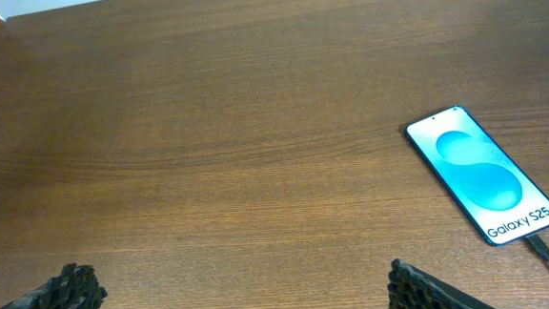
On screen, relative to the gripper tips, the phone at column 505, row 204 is higher.
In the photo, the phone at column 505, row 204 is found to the right of the gripper.
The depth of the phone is 12 inches.
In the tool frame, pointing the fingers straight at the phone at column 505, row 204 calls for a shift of 11 inches to the right and 4 inches down.
